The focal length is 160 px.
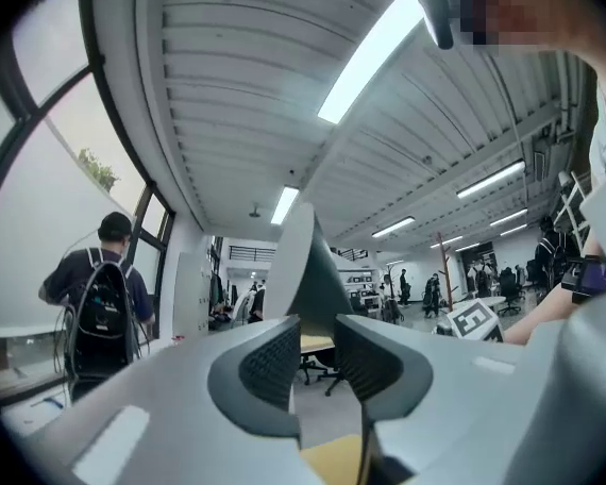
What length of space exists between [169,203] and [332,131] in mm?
2776

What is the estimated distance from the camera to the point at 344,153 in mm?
1819

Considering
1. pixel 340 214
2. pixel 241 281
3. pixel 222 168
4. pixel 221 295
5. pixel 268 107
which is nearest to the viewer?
pixel 268 107

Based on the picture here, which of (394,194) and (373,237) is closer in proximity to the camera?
(394,194)

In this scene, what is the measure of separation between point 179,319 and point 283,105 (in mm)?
3202

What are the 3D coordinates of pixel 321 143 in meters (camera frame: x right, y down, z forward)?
(0.204, -1.167, 1.679)

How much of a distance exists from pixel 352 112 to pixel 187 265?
3100mm

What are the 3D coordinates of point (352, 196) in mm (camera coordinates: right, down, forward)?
(897, -848, 2768)

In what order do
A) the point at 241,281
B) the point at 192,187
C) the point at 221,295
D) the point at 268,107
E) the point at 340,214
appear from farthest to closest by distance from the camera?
the point at 241,281
the point at 221,295
the point at 340,214
the point at 192,187
the point at 268,107

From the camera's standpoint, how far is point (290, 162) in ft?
6.54

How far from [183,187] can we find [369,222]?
3748 mm

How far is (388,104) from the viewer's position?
1.13 m

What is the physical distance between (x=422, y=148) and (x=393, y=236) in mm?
3022

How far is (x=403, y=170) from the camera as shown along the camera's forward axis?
2.02 m

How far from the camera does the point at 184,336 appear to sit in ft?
6.70

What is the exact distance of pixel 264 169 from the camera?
211.8cm

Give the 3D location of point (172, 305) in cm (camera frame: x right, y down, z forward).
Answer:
(-210.2, 102.3, 213.0)

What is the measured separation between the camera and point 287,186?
77.00 inches

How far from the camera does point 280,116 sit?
135.2 cm

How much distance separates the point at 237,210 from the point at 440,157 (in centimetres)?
370.8

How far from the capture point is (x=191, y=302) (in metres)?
2.27

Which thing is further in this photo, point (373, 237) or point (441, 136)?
point (373, 237)

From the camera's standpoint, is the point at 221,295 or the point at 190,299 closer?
the point at 190,299
